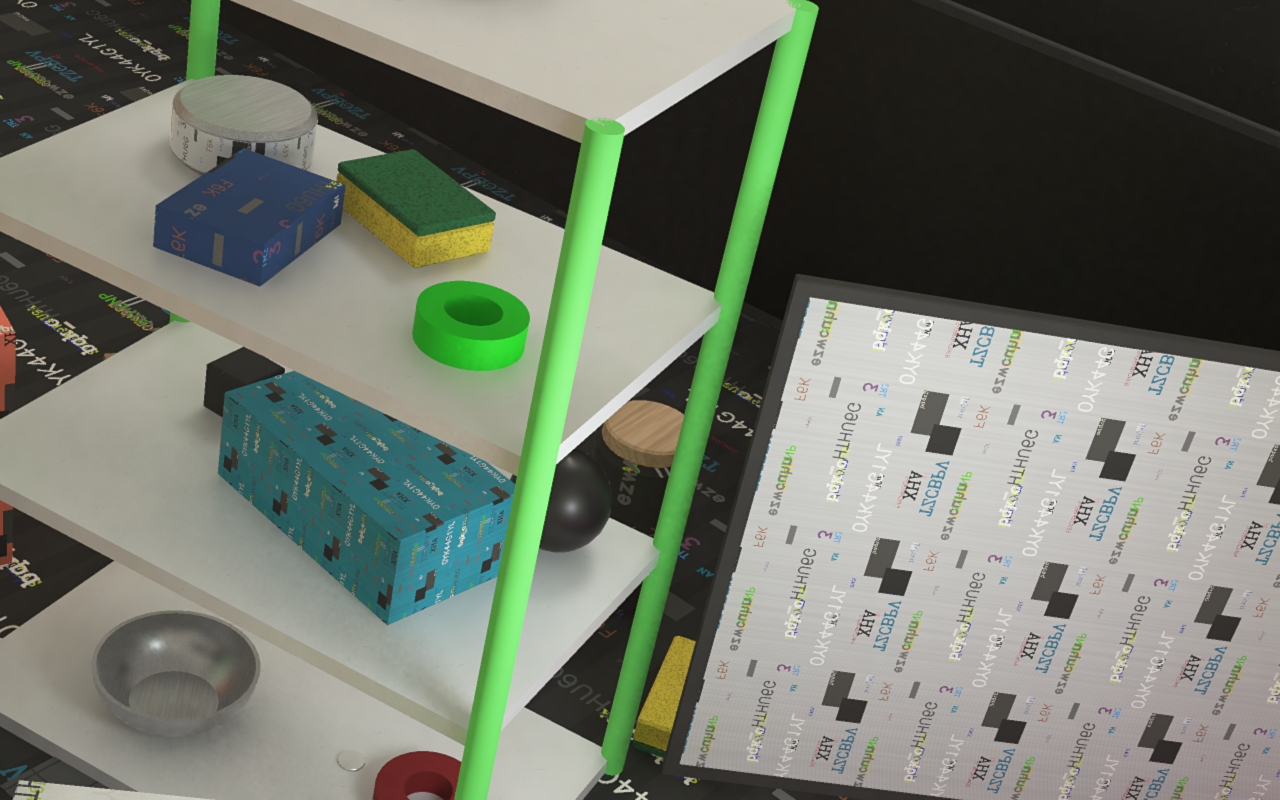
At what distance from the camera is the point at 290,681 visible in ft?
4.239

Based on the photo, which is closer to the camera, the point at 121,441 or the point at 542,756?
the point at 121,441

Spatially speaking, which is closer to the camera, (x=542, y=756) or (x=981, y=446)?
(x=981, y=446)

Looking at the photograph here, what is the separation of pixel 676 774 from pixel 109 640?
38.8cm

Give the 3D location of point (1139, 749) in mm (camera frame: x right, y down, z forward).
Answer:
(319, 223, 1192)

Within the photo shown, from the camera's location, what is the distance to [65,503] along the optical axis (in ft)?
3.658

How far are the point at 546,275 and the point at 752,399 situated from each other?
68.8cm

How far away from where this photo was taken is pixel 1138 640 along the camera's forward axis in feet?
3.749

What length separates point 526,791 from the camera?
124.7 cm

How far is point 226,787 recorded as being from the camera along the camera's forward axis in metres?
1.199

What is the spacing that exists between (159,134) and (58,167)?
0.254 ft

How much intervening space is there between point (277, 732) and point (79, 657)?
14.9cm

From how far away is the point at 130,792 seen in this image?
43.14 inches

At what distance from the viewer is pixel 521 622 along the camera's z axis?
0.968 metres

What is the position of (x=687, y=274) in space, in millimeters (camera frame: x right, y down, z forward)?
(49, -129, 1914)

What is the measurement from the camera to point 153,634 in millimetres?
1272

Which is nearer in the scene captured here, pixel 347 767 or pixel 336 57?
pixel 347 767

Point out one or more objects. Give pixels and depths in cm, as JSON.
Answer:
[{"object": "can", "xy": [241, 122], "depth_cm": 109.1}, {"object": "box", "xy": [365, 493], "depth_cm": 107.6}]
